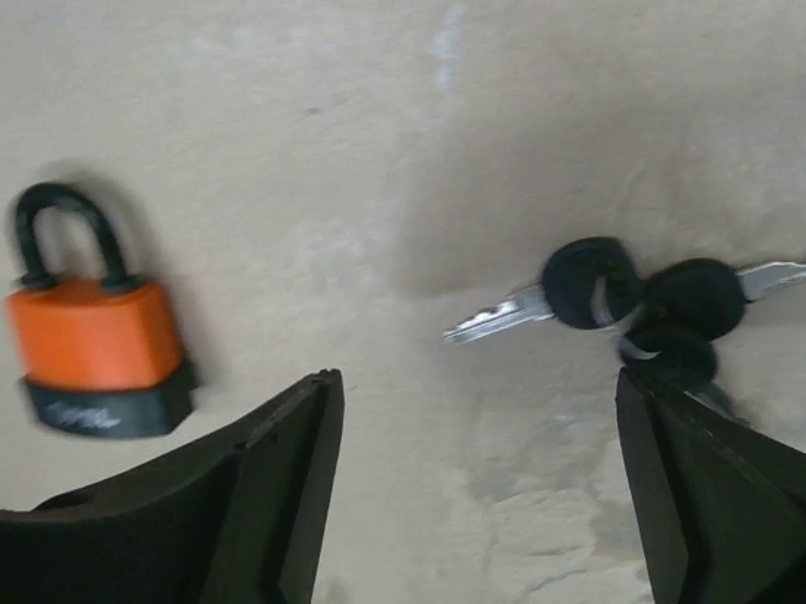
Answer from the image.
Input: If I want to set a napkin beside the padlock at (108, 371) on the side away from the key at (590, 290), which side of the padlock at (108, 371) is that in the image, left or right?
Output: left
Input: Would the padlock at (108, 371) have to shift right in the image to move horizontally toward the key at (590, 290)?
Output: yes
